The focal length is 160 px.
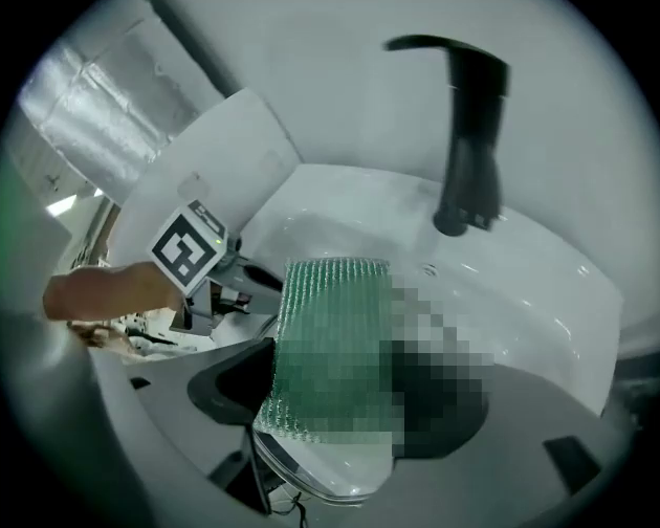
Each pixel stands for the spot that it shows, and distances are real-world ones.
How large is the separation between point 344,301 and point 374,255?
176 millimetres

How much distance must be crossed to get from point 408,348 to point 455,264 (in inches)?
5.66

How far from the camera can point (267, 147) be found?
31.8 centimetres

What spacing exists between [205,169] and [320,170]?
0.801ft

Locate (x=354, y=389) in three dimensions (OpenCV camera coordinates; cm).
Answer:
(1.2, 6.3, 6.7)

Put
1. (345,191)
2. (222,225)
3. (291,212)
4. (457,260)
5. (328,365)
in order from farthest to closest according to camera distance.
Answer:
(291,212) > (345,191) > (222,225) > (457,260) > (328,365)

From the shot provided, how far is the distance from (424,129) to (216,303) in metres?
0.367

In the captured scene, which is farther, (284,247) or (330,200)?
(284,247)

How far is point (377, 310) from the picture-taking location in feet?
0.301

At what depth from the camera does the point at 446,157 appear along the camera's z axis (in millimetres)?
180

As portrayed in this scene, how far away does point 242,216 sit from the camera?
0.352 meters

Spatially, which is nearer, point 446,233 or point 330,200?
point 446,233

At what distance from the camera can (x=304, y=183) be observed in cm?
31.6

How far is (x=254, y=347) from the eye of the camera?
7.2 centimetres

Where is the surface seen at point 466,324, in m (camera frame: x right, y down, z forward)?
(0.197, 0.087, 0.178)

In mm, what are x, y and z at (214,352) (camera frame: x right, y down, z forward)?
(-52, 40, 57)

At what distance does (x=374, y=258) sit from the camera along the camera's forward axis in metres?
0.263

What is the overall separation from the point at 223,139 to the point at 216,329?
1.242ft

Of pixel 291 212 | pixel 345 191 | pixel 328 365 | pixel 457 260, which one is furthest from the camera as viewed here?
pixel 291 212

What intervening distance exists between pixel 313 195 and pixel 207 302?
0.824 ft

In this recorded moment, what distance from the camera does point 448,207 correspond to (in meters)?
0.144

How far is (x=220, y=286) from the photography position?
0.509 feet

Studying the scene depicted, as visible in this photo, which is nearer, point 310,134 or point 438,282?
point 438,282
